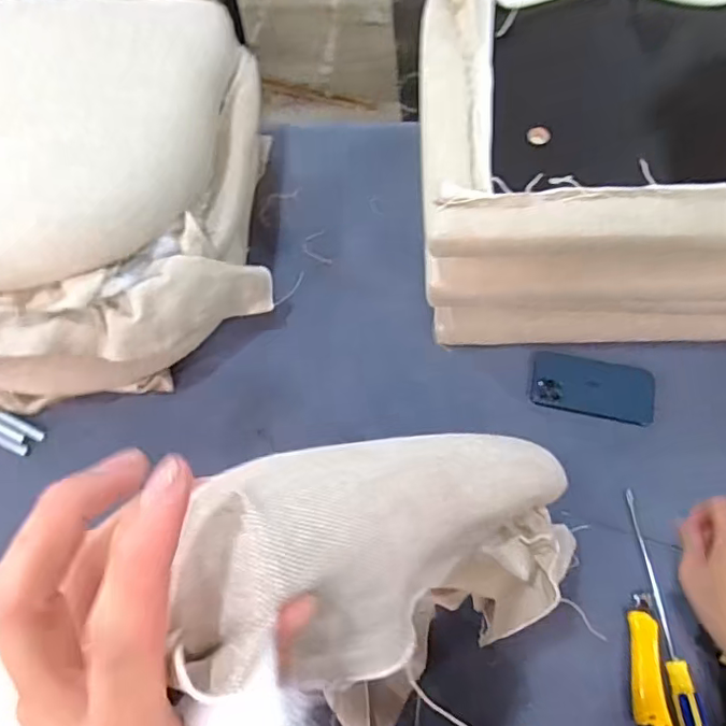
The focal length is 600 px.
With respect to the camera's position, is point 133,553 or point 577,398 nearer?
point 133,553

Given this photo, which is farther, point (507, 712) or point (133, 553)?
point (507, 712)

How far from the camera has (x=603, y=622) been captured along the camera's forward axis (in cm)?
68.3

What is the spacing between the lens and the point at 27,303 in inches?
27.48

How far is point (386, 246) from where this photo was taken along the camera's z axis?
91.3 centimetres

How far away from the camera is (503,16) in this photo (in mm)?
696

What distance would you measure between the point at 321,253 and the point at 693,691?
735 millimetres

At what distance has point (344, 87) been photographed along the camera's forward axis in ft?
7.674

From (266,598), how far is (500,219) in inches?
20.71

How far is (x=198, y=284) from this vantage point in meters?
0.731

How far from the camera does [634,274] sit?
69.2 cm

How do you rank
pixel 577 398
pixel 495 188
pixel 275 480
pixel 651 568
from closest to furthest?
pixel 275 480
pixel 495 188
pixel 651 568
pixel 577 398

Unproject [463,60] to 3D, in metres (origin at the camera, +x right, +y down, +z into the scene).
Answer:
(0.112, -0.328, 0.680)

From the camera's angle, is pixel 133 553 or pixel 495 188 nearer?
pixel 133 553

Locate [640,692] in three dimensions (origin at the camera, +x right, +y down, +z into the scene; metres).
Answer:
(0.312, 0.371, 0.640)

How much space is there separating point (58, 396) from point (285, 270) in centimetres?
34.6

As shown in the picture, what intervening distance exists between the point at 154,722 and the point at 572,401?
2.358 ft

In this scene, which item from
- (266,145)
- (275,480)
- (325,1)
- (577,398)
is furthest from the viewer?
(325,1)

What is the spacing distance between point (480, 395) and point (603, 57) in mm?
422

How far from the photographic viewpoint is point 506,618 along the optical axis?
49.7cm

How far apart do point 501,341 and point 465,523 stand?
53.8 cm

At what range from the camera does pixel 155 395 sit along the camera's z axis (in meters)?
0.815

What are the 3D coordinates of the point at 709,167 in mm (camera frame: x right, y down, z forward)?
(369, -205, 637)
